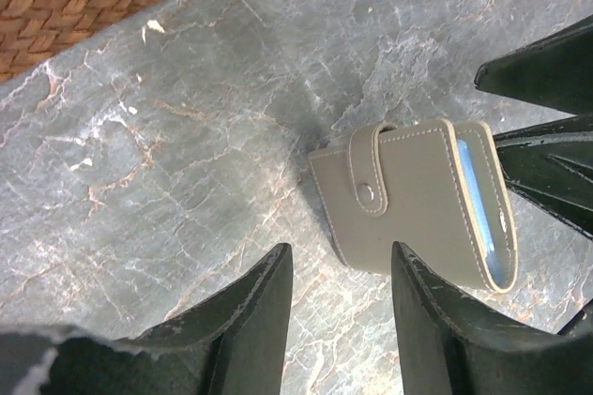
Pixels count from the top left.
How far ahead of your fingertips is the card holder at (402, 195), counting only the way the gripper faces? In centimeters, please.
3.5 cm.
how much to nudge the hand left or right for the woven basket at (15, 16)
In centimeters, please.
Left 10.5 cm.
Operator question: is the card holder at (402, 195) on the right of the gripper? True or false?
True.
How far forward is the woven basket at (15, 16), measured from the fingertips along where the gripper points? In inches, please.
2.0 in.
